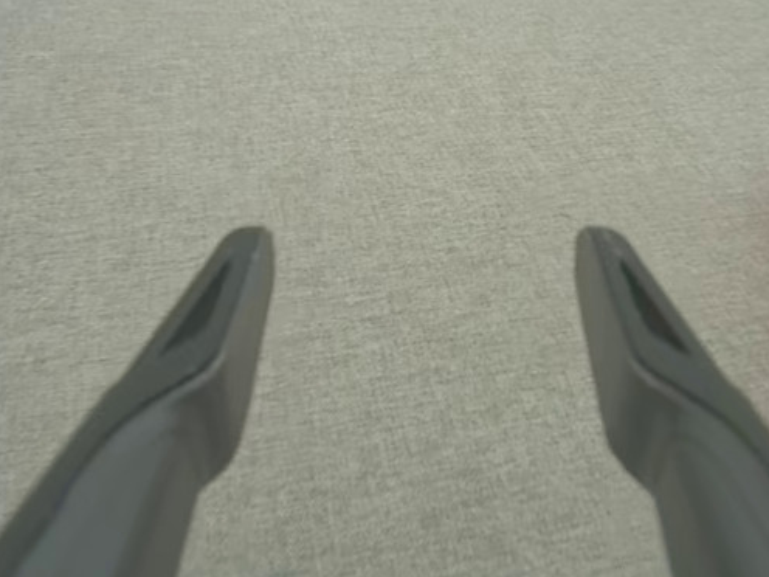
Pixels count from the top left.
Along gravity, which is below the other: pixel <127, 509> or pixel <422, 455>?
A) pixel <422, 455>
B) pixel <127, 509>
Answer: A
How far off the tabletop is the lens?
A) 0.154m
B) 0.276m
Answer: A
